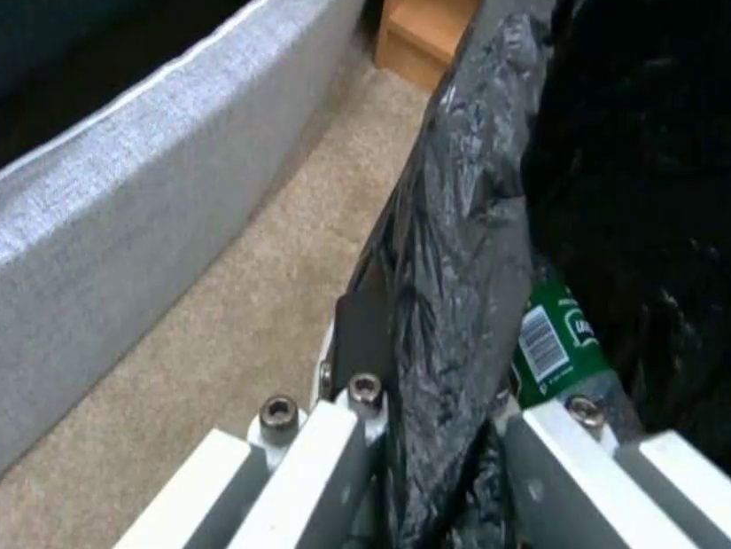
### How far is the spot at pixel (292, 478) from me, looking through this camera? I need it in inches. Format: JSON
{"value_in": 3.0}

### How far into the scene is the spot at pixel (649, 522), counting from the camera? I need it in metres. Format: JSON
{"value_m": 0.066}

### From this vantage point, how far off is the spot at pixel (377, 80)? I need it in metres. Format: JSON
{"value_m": 0.692}

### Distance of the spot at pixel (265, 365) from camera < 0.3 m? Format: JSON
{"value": false}

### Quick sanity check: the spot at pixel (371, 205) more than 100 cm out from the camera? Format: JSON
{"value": false}

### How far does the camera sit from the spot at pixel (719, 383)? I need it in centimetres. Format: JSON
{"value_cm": 20.5}

